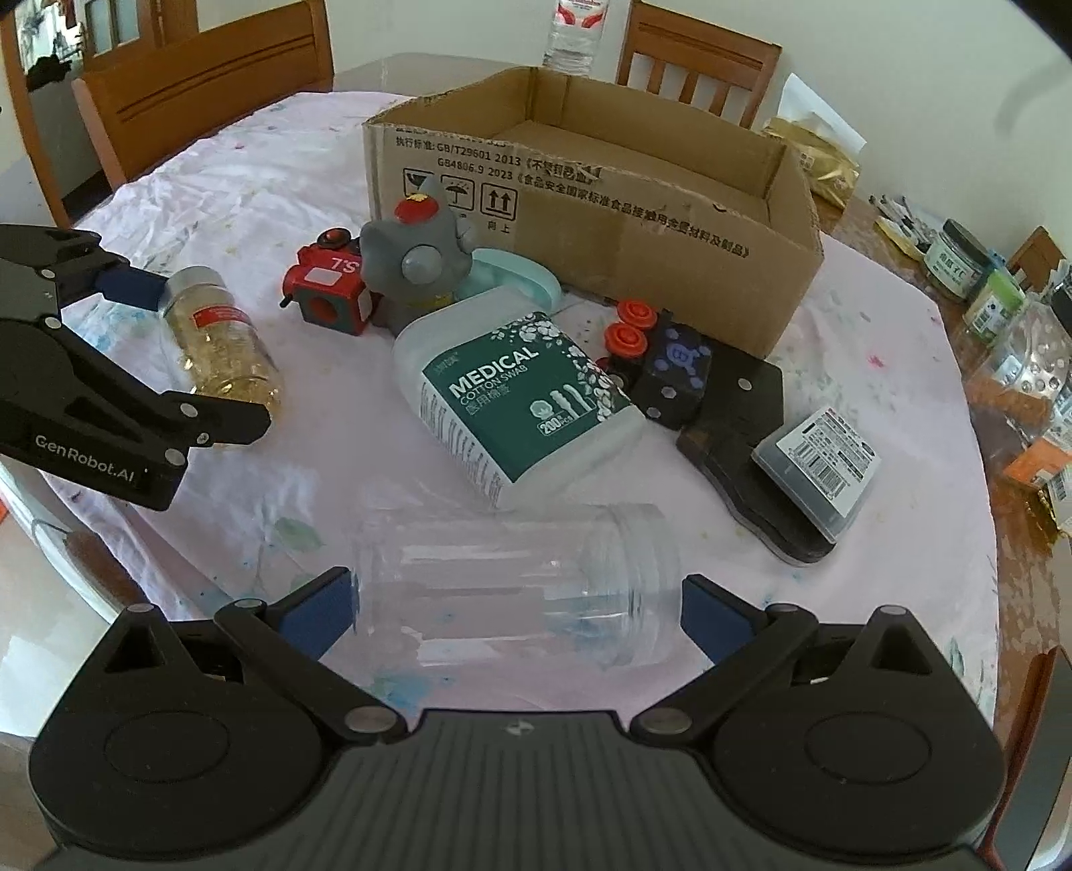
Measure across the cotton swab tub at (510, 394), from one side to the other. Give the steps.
Real size ≈ 6.2 cm
Opposite edges: (443, 445), (573, 341)
Size in pixels = sqrt((573 - 443)^2 + (445 - 341)^2) = 166 px
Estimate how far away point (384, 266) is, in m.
0.185
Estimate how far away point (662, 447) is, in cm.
21.5
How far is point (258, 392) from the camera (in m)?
0.172
